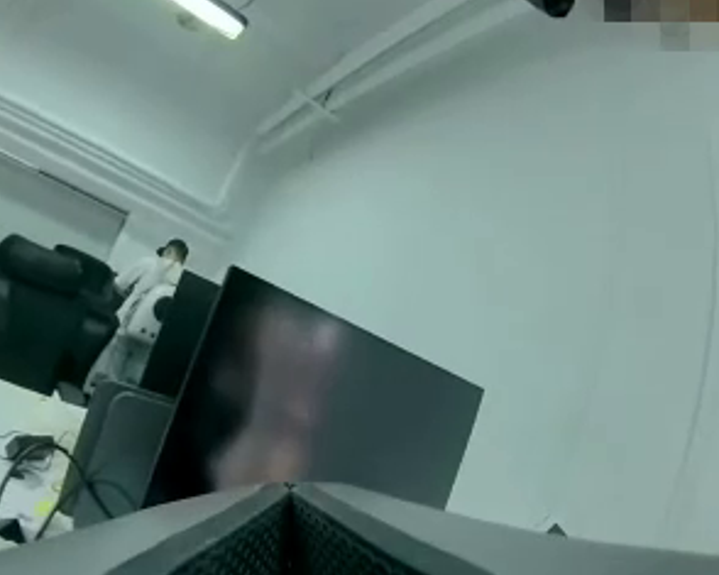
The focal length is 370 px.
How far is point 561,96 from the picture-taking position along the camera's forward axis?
146.2 centimetres

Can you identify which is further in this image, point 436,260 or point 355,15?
point 355,15

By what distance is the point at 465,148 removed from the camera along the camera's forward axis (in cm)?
175.9

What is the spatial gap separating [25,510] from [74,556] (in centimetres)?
57.4

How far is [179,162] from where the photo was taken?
9.298ft

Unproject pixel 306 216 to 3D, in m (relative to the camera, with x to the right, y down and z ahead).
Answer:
(-0.370, -0.518, 2.634)

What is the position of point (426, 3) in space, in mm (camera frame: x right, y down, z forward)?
(376, -1364, 1581)

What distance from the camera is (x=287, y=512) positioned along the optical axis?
0.09 metres

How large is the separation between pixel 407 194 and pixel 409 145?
0.37 metres

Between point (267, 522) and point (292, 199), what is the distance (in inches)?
118.44

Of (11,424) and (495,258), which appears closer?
(11,424)

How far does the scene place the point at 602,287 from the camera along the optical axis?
107.8 cm

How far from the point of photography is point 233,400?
413 millimetres

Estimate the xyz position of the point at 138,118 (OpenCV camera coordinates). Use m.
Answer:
(-1.781, -1.454, 2.576)

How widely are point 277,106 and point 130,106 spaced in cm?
131.1

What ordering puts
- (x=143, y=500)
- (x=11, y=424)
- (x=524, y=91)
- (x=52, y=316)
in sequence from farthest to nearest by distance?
1. (x=524, y=91)
2. (x=52, y=316)
3. (x=11, y=424)
4. (x=143, y=500)

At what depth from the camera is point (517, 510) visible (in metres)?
0.95

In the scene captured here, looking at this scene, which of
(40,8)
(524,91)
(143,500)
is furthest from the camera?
(40,8)

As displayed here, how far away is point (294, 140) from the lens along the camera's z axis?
10.688 feet

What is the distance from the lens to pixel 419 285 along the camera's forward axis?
63.63 inches

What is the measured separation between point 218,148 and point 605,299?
121.29 inches

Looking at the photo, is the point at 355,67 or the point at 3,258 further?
the point at 355,67

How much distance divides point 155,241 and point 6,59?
2048mm
